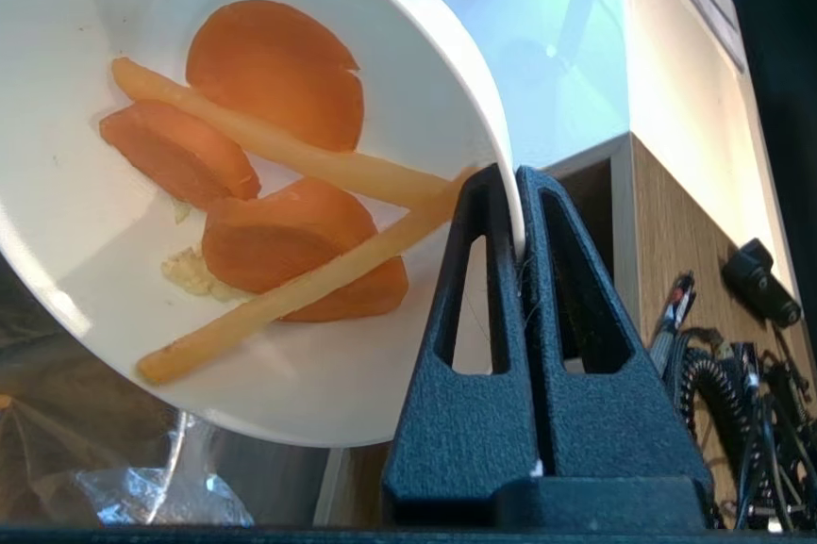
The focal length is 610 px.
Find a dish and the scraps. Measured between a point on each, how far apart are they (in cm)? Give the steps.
Dish: at (37, 177), depth ≈ 13.9 cm
Scraps: at (273, 77), depth ≈ 14.7 cm
Offset in the image plane ≈ 5.8 cm
Depth offset = 14.7 − 13.9 = 0.8 cm
Distance = √(offset in the image plane² + depth offset²) = √(5.8² + 0.8²) = 5.9 cm
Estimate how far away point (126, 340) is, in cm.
14.7
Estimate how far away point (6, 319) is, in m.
0.283
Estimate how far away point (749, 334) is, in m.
0.509
